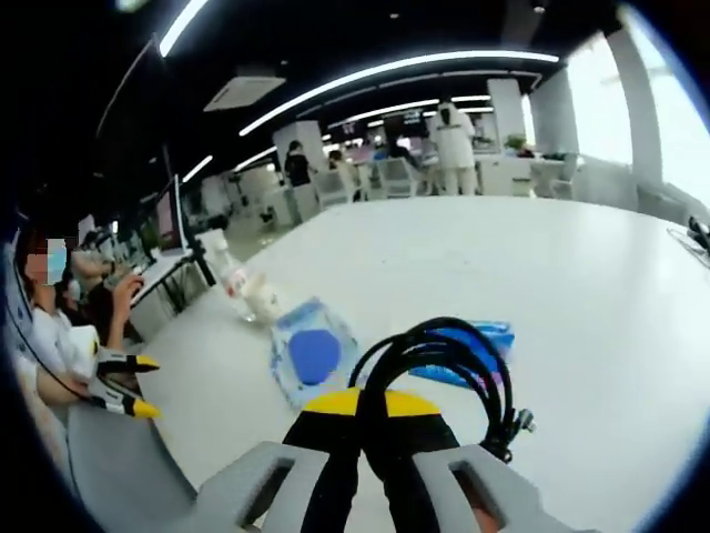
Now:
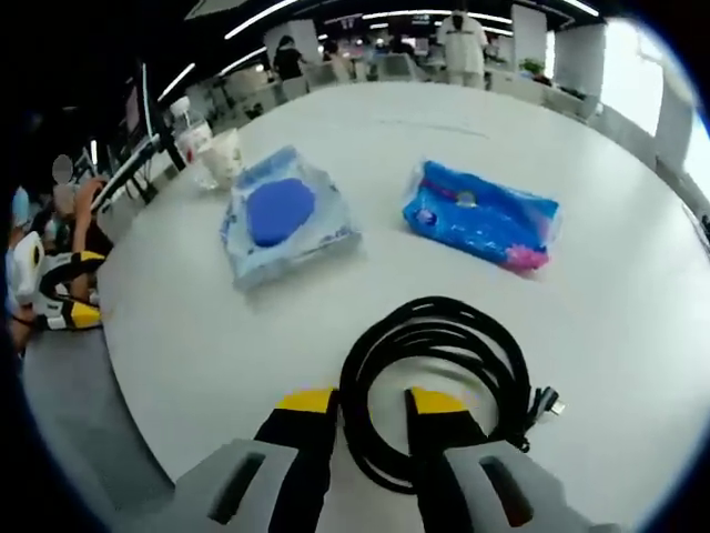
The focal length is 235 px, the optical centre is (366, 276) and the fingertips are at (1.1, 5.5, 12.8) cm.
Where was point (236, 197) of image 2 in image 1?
[278, 337]
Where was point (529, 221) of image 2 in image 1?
[495, 351]
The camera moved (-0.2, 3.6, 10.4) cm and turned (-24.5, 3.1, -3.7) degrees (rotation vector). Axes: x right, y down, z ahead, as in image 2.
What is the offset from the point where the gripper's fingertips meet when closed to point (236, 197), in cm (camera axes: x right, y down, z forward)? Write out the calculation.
In image 1: (278, 337)
Lens distortion: too large to triangulate
Depth by eye ≈ 25.5 cm
Right of the camera ≈ -16.5 cm
Down from the camera ≈ -10.1 cm
Offset = (right, down, depth) - fingertips = (-16.5, -10.1, 25.5) - (1.1, 5.5, 12.8) = (-17.6, -15.6, 12.7) cm
Between the fingers? no
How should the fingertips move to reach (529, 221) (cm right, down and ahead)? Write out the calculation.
In image 1: (495, 351)
Lens distortion: too large to triangulate
Depth by eye ≈ 16.0 cm
Right of the camera ≈ 13.8 cm
Down from the camera ≈ -4.7 cm
Offset = (right, down, depth) - fingertips = (13.8, -4.7, 16.0) - (1.1, 5.5, 12.8) = (12.7, -10.2, 3.2) cm
Between the fingers? no
